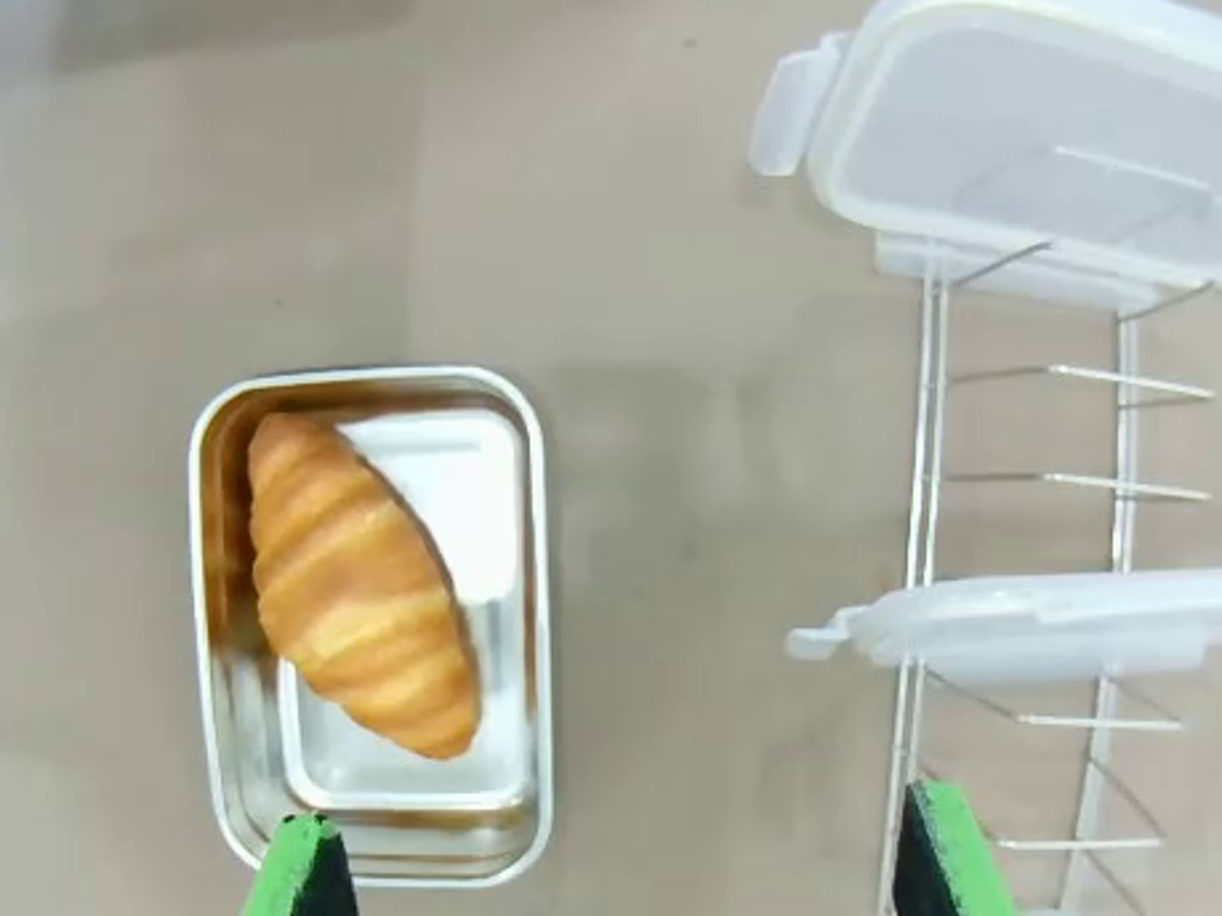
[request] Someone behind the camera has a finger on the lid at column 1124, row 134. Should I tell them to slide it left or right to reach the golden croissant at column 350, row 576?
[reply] Left
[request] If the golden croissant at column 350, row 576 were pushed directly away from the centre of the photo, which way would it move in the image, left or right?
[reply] Left
